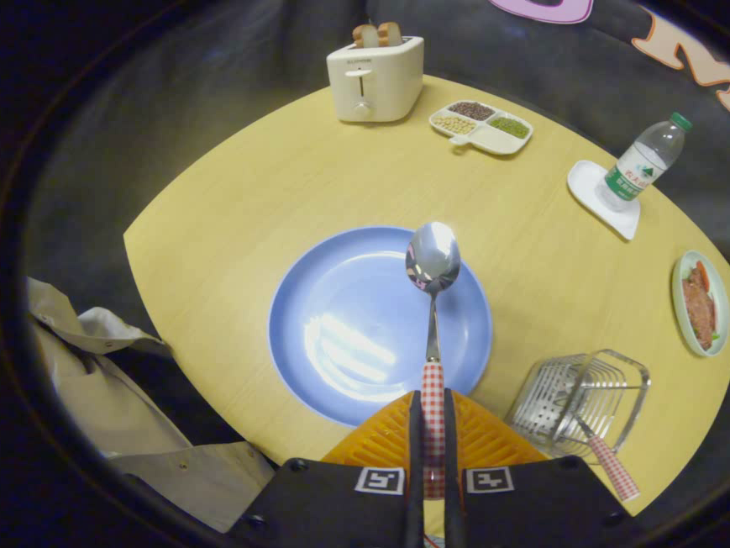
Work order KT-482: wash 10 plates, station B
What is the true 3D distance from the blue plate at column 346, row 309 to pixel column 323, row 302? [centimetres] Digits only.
2.6
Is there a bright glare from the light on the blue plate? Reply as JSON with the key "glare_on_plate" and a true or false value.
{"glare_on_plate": true}
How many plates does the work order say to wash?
10 plates
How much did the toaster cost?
Can't tell from the photo.
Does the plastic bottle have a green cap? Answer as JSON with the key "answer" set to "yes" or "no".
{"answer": "yes"}
